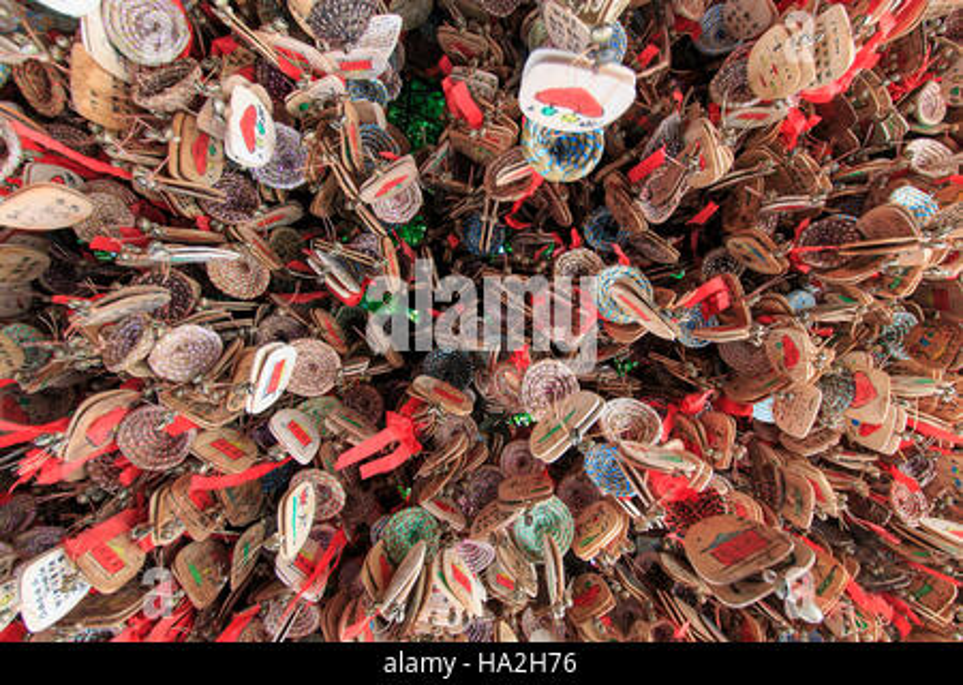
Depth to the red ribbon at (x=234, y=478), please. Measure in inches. 19.5
